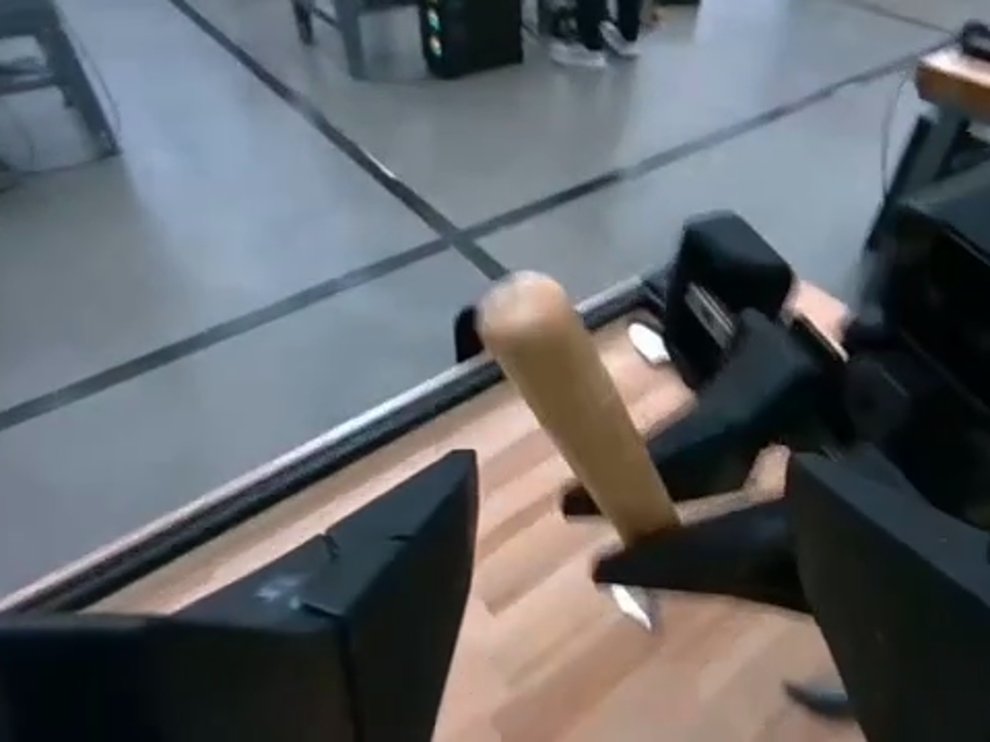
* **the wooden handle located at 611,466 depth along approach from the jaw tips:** 3 cm.
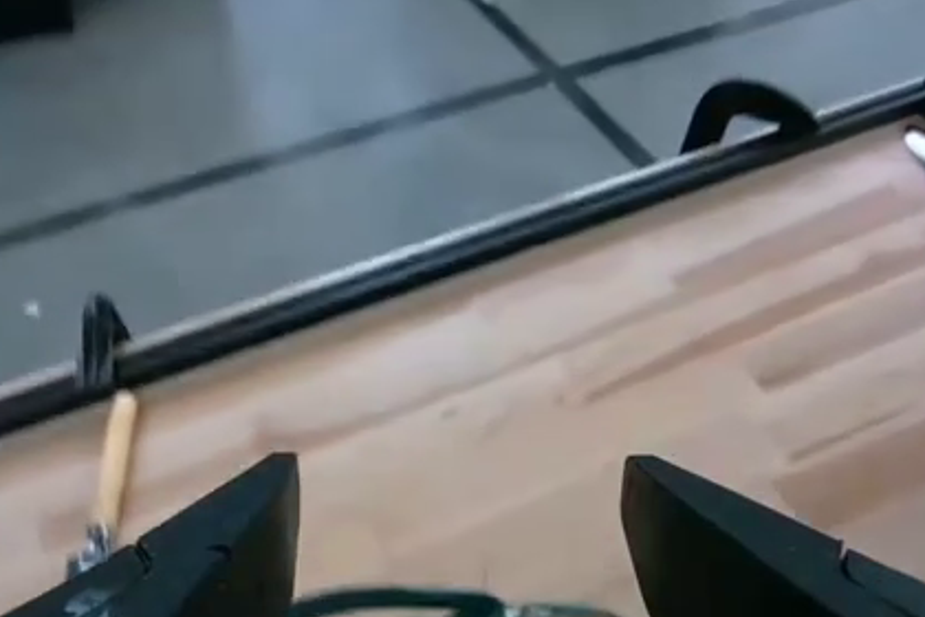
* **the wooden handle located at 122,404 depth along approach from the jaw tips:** 33 cm.
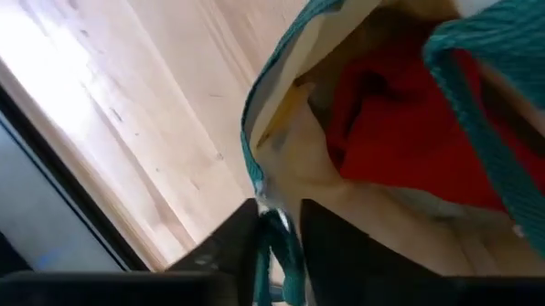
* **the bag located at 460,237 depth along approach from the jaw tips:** 9 cm.
